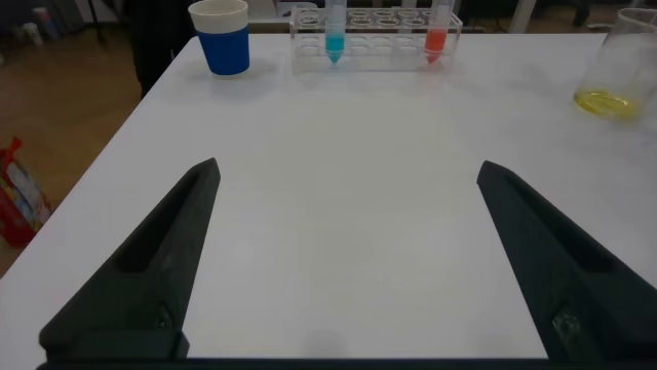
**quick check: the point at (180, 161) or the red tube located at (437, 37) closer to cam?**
point at (180, 161)

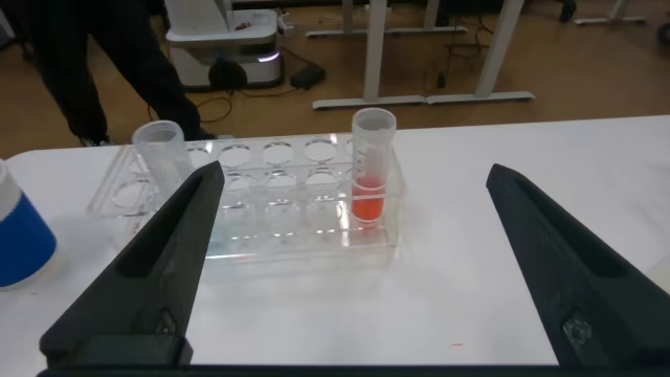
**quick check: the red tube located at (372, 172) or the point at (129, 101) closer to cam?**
red tube located at (372, 172)

